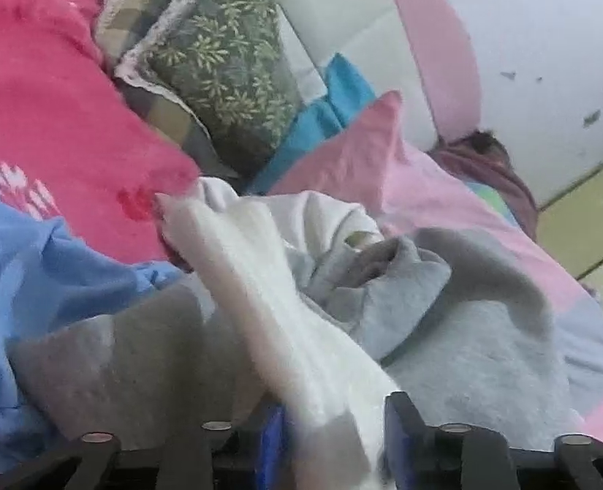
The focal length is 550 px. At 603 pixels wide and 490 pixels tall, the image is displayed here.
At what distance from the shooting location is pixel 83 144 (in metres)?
0.40

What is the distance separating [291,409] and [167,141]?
49.1 cm

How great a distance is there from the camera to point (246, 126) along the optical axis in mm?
647

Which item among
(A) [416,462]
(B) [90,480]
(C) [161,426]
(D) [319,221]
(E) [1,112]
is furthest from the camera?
(D) [319,221]

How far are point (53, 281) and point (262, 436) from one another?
153 mm

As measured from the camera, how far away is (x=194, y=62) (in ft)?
1.88

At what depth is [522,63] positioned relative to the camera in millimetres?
1365

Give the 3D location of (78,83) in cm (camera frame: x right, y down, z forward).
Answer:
(-19.9, -14.5, 44.6)

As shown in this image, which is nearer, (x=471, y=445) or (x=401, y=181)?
(x=471, y=445)

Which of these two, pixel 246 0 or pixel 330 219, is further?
pixel 246 0

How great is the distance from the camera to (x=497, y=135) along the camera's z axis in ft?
5.21

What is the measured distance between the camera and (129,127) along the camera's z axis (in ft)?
1.65

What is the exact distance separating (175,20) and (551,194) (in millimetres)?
1968

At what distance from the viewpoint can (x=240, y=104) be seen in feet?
2.06

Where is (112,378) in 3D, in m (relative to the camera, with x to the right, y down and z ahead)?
(-0.062, 0.042, 0.167)

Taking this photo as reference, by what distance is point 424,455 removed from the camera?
0.328 ft

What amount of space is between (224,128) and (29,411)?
1.642 ft

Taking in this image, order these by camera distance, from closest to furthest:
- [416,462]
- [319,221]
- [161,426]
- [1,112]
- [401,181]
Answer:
1. [416,462]
2. [161,426]
3. [1,112]
4. [319,221]
5. [401,181]

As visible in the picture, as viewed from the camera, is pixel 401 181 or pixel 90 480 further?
pixel 401 181

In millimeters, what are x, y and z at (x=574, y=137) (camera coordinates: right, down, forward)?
(999, -409, 1833)

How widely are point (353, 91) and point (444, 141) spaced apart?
65.9 centimetres

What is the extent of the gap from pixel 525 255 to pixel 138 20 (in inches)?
21.07

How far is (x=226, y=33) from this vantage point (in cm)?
60.4
